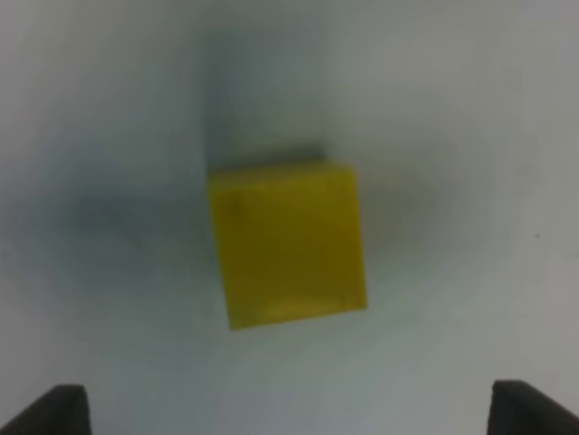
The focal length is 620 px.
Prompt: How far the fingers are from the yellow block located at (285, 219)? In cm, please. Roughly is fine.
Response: About 5 cm

